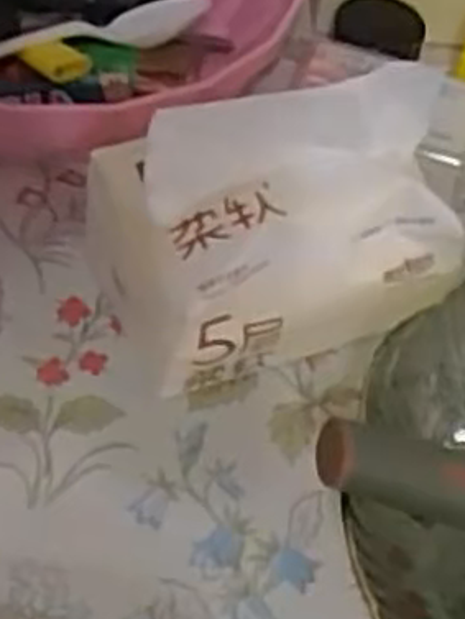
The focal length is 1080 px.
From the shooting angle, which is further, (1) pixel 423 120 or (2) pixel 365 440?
(1) pixel 423 120

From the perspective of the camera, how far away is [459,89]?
0.51 m

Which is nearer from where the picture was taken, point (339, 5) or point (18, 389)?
point (18, 389)

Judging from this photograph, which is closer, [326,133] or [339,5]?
[326,133]

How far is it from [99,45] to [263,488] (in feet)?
0.75

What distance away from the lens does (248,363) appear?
0.42 meters

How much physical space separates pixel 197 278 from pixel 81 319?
84 mm

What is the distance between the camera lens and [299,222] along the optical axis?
0.39 metres

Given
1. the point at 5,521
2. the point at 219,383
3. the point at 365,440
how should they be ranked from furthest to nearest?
the point at 219,383
the point at 5,521
the point at 365,440

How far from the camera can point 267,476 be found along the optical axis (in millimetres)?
407

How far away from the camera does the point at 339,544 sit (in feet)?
1.29

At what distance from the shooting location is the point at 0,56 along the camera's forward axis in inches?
19.14

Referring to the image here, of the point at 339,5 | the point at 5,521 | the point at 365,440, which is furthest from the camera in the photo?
the point at 339,5

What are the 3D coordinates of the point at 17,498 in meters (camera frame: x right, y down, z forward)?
(-0.078, 0.068, 0.388)

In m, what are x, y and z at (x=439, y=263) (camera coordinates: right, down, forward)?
(0.080, -0.018, 0.425)

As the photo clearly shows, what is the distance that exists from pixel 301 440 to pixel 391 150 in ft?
0.38

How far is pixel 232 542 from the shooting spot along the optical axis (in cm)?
38.9

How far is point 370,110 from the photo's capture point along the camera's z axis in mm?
396

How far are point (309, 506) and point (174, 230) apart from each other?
0.11 m

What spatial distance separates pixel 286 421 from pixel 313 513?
4.0cm

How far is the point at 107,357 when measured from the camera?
432mm

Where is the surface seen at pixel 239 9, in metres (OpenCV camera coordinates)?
(0.003, -0.154, 0.555)

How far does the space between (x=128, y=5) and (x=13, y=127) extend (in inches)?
4.71
